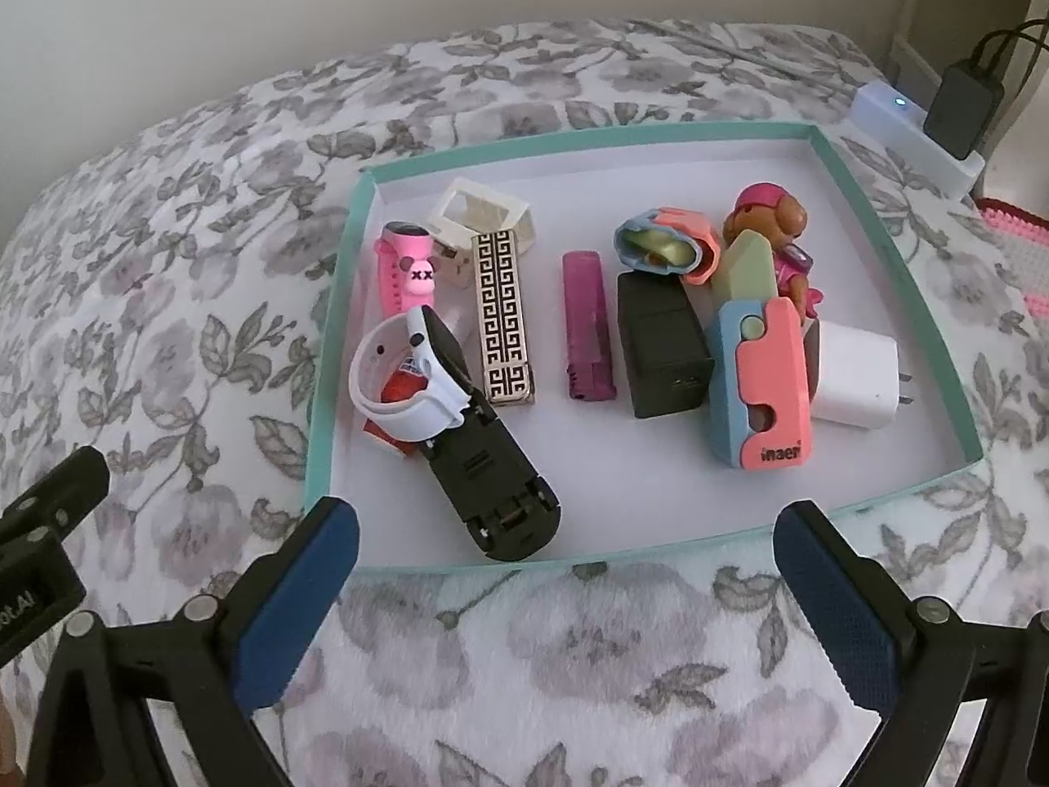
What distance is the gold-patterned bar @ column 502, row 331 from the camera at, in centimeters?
22 cm
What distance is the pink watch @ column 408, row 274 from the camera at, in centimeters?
21 cm
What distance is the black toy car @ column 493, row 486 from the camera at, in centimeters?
18 cm
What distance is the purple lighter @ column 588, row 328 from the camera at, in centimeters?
23 cm
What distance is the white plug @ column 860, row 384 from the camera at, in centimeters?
19 cm
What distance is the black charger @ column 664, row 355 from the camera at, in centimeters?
18 cm
